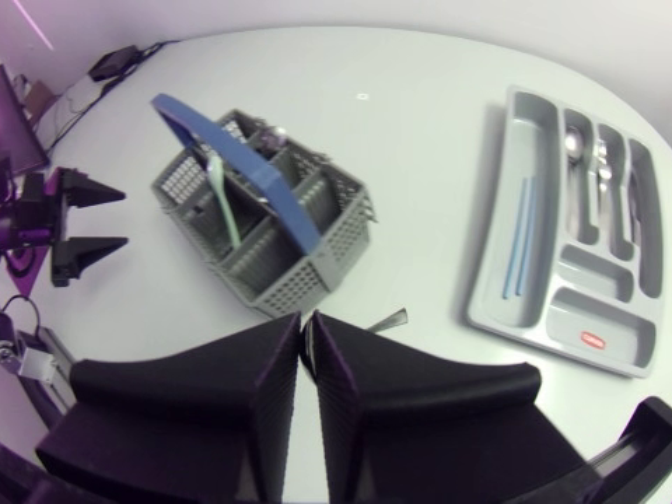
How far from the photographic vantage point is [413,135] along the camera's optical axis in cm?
44.4

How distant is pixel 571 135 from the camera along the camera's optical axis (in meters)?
0.37

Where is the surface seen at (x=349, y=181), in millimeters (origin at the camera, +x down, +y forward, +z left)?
(-67, 300, -13)

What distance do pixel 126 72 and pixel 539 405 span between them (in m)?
1.29

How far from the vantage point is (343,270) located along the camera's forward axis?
35.6cm

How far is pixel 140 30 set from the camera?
0.75 metres

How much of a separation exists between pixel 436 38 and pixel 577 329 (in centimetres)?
60.0

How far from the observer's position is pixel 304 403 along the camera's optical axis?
32.2 cm

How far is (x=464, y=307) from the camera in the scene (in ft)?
1.10

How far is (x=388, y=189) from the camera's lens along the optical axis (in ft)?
1.36

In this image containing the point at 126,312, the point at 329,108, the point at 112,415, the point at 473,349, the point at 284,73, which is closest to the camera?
the point at 112,415

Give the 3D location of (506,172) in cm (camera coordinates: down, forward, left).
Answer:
(-9.1, 33.6, -20.6)

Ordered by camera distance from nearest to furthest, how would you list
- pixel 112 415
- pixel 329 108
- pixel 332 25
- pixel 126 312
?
pixel 112 415 → pixel 126 312 → pixel 329 108 → pixel 332 25

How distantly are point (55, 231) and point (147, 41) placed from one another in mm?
965

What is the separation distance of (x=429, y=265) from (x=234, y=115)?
301 millimetres

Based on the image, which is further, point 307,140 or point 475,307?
point 307,140

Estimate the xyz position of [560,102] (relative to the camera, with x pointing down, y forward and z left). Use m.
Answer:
(-0.218, 0.356, -0.348)

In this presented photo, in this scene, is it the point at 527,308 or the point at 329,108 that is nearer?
the point at 527,308

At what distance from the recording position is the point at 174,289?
1.338 ft

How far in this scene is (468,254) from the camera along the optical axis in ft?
1.18

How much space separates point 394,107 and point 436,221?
0.22 m

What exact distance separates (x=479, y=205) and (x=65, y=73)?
6.632ft

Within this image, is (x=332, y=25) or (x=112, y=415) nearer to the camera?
(x=112, y=415)
